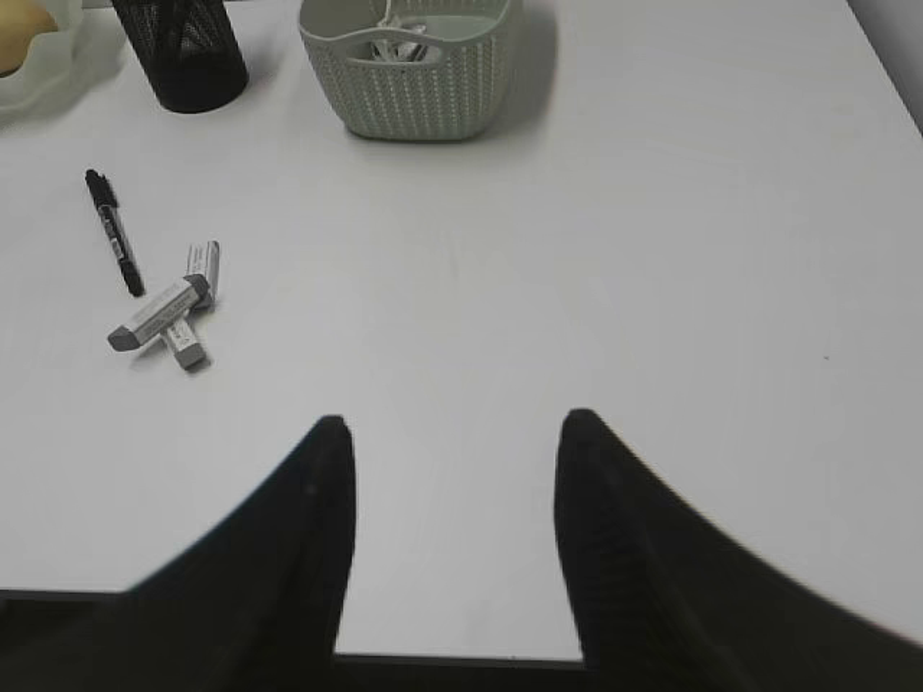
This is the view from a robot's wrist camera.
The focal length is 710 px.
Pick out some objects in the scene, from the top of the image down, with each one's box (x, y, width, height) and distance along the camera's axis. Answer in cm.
1. gray plastic basket: [299, 0, 223, 141], 48.4 cm
2. black mesh pen holder: [112, 0, 136, 112], 55.7 cm
3. orange object: [0, 0, 58, 75], 62.2 cm
4. white plastic bin: [0, 0, 82, 117], 61.5 cm
5. black marker: [85, 170, 59, 127], 51.0 cm
6. gray eraser: [186, 241, 35, 69], 46.0 cm
7. gray eraser: [162, 319, 44, 50], 41.9 cm
8. gray eraser: [108, 326, 32, 26], 40.8 cm

